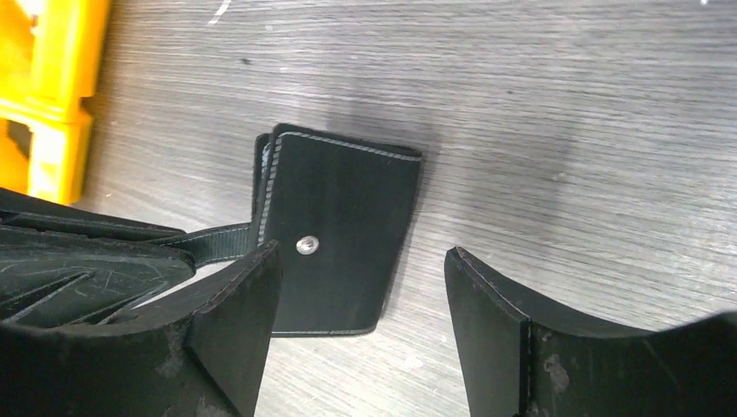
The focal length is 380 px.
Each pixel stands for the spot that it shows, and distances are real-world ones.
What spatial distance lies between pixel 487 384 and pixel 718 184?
114 millimetres

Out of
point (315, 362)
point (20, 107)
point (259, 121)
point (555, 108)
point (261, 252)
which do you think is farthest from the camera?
point (20, 107)

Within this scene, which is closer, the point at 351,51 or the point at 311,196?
the point at 311,196

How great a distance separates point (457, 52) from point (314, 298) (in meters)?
0.133

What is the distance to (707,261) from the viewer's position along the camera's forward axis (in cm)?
13.9

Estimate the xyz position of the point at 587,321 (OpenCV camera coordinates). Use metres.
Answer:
(0.042, 0.022, 0.072)

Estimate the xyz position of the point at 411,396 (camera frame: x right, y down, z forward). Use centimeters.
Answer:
(2.4, 11.1, 22.3)

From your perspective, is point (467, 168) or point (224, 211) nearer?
point (467, 168)

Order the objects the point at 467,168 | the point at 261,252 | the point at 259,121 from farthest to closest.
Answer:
1. the point at 259,121
2. the point at 467,168
3. the point at 261,252

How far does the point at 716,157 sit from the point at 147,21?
0.334 metres

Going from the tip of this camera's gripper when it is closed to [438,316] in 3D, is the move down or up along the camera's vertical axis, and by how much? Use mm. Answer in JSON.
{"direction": "down", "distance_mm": 41}

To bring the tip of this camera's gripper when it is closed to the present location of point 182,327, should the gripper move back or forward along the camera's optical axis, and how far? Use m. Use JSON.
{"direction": "back", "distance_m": 0.079}

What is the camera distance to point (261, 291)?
0.392ft

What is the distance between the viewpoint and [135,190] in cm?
32.4

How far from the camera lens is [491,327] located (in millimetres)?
92

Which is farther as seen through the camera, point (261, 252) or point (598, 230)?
point (598, 230)

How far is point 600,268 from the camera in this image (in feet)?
0.517

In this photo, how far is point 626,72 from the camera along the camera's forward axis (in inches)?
5.45

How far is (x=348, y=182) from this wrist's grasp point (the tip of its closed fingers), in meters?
0.037

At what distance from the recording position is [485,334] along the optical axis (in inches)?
3.77

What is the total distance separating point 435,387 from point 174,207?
238 mm

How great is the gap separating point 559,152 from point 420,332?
0.118 meters

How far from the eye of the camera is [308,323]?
0.622ft

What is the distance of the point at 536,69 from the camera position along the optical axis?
0.153 meters

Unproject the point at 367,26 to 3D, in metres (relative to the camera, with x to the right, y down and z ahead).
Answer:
(-0.002, -0.091, 0.185)

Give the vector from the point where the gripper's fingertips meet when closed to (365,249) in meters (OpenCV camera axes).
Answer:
(0.000, 0.003, 0.039)

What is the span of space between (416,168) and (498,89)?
0.049 m
